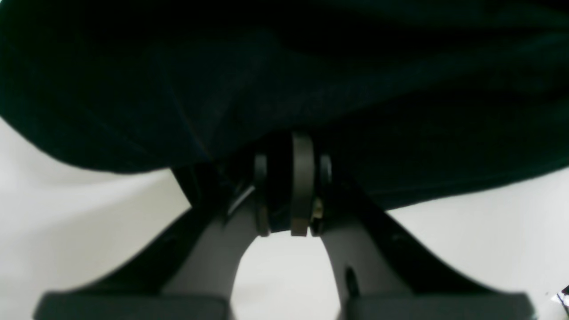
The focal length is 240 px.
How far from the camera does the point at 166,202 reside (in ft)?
0.434

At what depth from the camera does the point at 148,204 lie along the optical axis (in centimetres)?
13.3

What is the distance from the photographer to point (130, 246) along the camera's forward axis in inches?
5.53

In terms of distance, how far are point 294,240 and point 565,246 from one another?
0.153 metres

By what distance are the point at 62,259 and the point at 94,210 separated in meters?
0.044

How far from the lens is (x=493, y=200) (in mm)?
126

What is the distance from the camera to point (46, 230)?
0.140 meters

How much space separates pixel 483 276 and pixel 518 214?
4.1 cm

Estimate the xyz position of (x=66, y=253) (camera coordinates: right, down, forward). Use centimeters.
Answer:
(-13.4, 5.5, 14.3)

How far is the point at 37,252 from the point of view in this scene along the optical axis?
0.473 feet

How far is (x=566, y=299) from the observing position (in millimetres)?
142

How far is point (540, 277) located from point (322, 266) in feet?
0.421

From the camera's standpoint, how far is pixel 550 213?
12.7 centimetres

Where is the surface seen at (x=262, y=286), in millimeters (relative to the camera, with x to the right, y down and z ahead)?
(-16, 73, 143)
